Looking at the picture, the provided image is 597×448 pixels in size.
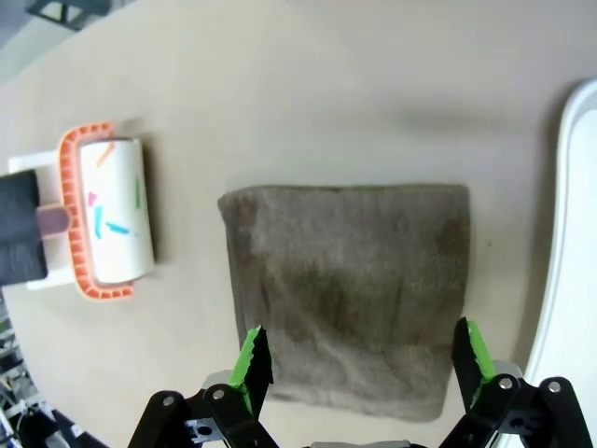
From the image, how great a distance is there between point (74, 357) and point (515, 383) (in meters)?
0.493

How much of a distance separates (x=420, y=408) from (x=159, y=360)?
0.794 feet

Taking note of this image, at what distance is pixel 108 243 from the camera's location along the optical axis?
219 millimetres

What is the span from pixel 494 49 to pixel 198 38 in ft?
0.667

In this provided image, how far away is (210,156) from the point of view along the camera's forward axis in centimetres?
23.5

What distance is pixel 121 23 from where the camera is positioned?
0.797 ft

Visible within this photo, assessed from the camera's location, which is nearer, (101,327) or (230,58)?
(230,58)

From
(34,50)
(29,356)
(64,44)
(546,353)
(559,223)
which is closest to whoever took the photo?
(559,223)

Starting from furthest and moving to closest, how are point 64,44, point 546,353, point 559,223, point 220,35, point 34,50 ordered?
1. point 34,50
2. point 64,44
3. point 220,35
4. point 546,353
5. point 559,223

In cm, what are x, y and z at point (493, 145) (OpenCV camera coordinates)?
(11.4, -5.1, 16.7)

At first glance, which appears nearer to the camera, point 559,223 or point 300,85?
point 559,223

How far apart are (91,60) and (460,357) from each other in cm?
37.2

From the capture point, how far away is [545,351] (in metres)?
0.173

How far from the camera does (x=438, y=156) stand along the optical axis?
18.0 centimetres

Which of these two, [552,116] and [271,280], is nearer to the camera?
[552,116]

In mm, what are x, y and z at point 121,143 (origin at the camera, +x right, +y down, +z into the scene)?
(-121, -64, 214)

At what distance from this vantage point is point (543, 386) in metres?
0.070

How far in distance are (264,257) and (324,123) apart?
9.4cm

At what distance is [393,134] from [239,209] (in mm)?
108

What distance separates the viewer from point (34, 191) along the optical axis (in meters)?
0.198

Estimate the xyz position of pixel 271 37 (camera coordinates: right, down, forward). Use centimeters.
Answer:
(-1.4, -13.0, 20.0)

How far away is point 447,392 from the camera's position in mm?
202

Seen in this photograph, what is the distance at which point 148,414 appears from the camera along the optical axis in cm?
8.1
